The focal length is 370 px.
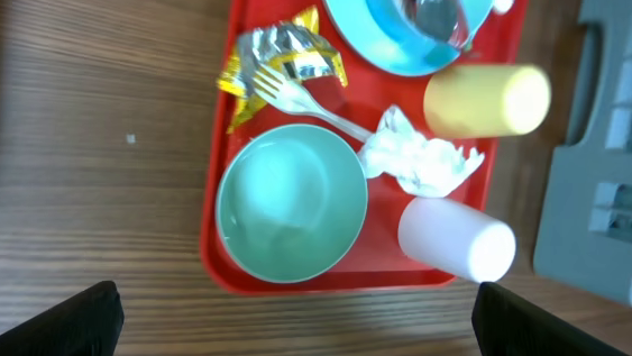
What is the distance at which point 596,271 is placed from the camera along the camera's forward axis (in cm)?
42.8

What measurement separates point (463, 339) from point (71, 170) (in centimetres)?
45.5

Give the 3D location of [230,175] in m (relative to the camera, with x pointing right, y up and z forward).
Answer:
(-0.062, 0.002, 0.264)

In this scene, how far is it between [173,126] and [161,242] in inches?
3.53

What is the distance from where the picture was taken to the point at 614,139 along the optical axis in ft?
1.37

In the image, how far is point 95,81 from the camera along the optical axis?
241mm

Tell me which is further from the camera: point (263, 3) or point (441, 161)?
point (441, 161)

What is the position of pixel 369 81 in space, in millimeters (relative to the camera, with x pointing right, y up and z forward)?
(49, 88, 333)

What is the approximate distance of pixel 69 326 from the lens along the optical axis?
0.07 metres

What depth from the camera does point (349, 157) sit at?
288 mm

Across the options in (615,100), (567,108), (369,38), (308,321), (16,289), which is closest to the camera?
(16,289)

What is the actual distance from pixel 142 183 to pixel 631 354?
833mm

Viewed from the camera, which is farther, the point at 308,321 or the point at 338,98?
the point at 308,321

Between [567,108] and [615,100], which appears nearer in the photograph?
[615,100]

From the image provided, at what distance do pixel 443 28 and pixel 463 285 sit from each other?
298 millimetres

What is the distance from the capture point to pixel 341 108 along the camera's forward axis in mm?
325

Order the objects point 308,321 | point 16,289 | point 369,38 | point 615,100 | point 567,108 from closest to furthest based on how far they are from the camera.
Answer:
1. point 16,289
2. point 369,38
3. point 308,321
4. point 615,100
5. point 567,108

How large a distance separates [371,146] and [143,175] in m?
0.18

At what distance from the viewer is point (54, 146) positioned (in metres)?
0.24

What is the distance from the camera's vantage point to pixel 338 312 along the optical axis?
0.36 meters

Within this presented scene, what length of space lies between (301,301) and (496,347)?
27.2 cm

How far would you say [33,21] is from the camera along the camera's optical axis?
221mm

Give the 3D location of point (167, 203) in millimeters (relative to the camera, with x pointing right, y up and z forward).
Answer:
(-114, -20, 276)
